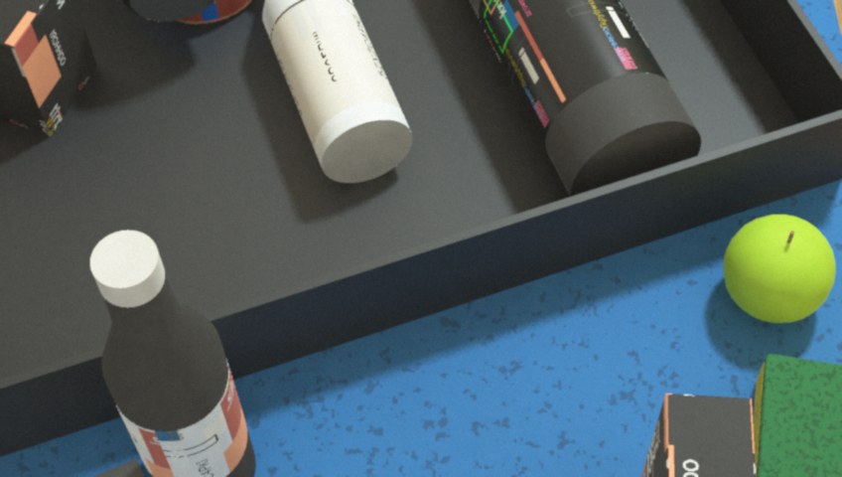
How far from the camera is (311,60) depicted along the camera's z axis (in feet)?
2.918

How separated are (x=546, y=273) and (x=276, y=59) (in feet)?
0.830

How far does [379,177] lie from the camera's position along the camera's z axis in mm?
909

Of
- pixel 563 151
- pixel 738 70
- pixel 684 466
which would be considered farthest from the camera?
pixel 738 70

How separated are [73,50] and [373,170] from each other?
220mm

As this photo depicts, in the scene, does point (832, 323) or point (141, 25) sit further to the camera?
point (141, 25)

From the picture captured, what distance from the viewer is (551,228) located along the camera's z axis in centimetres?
82.1

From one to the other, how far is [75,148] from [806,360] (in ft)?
1.610

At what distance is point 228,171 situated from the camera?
914mm

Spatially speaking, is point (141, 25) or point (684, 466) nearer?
point (684, 466)

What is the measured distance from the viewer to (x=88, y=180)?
91.3 cm

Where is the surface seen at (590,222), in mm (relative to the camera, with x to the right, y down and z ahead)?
(102, -10, 832)

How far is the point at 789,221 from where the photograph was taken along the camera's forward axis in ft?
2.689

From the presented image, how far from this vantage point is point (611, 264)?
2.863ft

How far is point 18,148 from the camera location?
0.928m

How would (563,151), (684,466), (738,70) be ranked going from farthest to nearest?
(738,70)
(563,151)
(684,466)

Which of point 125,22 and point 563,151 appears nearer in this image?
point 563,151

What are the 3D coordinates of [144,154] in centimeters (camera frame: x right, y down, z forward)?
(-18.5, -5.6, 92.3)

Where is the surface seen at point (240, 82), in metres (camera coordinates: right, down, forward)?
(-0.125, -0.107, 0.955)

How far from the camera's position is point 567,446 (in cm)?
80.6

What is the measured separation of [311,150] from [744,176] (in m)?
0.282

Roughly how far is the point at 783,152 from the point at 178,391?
405 mm

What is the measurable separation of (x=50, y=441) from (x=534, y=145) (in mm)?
362
